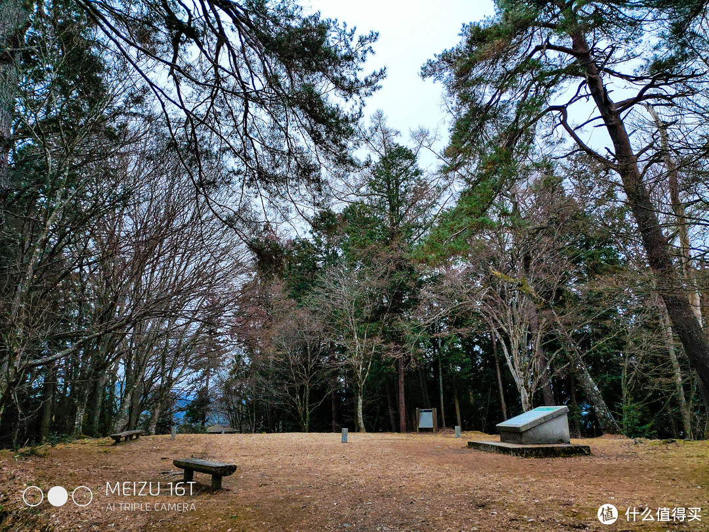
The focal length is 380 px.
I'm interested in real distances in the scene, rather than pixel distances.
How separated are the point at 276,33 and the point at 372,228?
14315 mm

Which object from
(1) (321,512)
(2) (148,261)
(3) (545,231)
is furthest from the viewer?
(3) (545,231)

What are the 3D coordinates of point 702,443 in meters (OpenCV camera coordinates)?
(6.75, 3.44, 7.36)

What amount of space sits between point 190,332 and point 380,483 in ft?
28.3

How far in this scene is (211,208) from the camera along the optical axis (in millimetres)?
5008

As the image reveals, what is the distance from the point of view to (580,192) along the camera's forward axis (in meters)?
7.40

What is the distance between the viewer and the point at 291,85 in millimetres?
4887

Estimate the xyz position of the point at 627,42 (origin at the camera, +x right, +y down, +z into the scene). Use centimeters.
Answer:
(420, -344, 584)

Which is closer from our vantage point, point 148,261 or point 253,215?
point 253,215

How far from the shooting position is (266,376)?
2139 cm

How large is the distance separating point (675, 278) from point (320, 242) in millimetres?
5594

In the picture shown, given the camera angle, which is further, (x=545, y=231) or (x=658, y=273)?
(x=545, y=231)

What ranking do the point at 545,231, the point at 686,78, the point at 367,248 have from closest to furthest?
the point at 686,78
the point at 545,231
the point at 367,248

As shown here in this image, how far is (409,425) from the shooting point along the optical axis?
2130cm

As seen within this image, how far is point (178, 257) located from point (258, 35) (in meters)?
5.26

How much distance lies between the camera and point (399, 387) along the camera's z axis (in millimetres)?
17266

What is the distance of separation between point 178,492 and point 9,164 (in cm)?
517

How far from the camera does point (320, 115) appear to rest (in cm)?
512

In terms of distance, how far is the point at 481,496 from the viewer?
4055 millimetres

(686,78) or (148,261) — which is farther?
(148,261)

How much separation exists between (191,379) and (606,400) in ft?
63.1

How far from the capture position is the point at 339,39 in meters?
4.77

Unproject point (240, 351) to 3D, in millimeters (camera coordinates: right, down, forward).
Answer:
(-5797, 4327, 19328)
